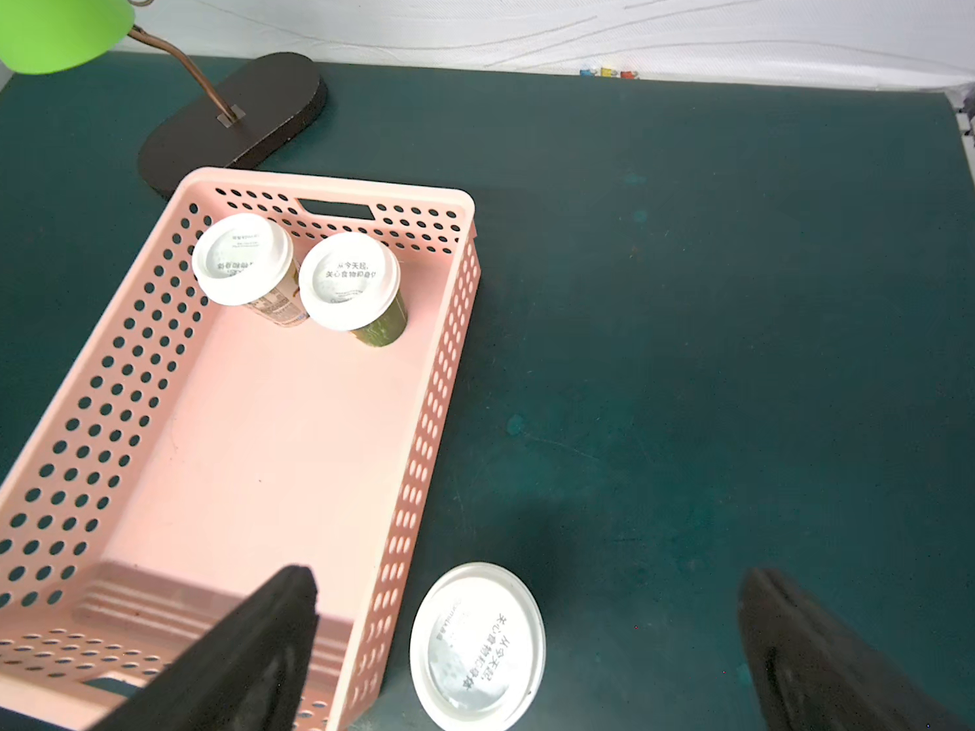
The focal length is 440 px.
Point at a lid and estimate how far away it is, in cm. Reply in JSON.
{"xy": [477, 637], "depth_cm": 23.2}
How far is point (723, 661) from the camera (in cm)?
27.9
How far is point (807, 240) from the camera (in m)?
0.397
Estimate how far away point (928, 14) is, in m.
0.403
